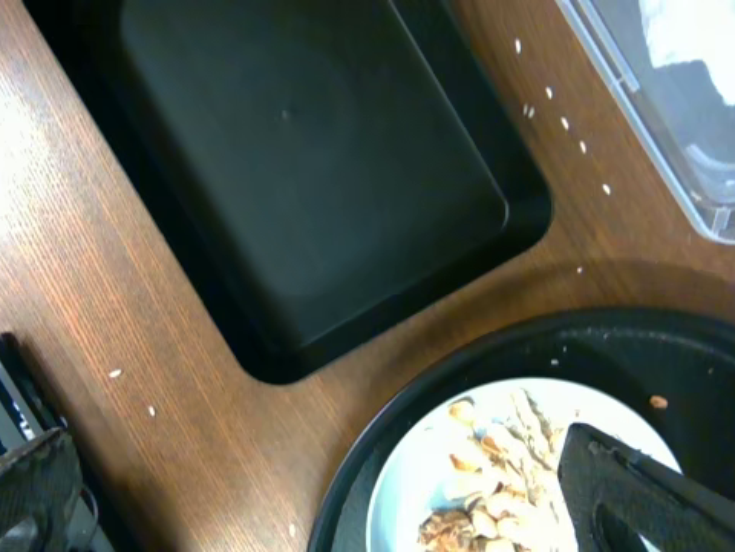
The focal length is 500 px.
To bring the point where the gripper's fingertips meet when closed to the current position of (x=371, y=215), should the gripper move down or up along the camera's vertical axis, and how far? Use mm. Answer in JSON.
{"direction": "up", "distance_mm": 70}

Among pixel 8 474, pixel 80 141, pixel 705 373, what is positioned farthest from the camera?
pixel 705 373

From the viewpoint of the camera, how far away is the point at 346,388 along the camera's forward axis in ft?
1.000

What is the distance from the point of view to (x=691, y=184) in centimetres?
30.7

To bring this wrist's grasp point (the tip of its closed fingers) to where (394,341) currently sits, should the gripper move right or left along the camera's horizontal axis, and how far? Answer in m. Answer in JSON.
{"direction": "right", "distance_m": 0.025}

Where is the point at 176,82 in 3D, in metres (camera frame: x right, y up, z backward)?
(-0.114, 0.115, -0.286)

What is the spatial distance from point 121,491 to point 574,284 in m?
0.309

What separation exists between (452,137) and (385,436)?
180 mm

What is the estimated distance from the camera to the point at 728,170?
0.305 m

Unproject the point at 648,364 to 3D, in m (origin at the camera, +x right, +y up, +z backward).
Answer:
(0.167, -0.053, -0.311)

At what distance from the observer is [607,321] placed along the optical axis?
0.978 ft

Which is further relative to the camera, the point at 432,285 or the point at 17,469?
the point at 432,285

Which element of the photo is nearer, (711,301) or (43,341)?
(43,341)

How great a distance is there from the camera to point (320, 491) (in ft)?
1.009

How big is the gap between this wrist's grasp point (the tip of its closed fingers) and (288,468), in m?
0.231

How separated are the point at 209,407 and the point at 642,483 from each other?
0.269m

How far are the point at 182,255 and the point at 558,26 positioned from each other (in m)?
0.257

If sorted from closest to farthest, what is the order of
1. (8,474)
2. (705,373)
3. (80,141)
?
(8,474)
(80,141)
(705,373)

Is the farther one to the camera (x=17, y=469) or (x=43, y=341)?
(x=43, y=341)

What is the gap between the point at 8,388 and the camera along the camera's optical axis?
273mm

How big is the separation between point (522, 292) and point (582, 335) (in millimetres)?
43

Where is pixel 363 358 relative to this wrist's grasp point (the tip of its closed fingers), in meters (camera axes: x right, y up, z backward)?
(0.006, -0.016, -0.210)

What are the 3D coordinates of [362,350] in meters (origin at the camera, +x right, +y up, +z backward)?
(-0.004, -0.045, -0.304)

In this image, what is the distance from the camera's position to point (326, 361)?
274 mm

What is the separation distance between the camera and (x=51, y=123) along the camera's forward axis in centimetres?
28.4

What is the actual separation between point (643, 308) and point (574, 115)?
0.391 ft

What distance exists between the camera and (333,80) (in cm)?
29.2
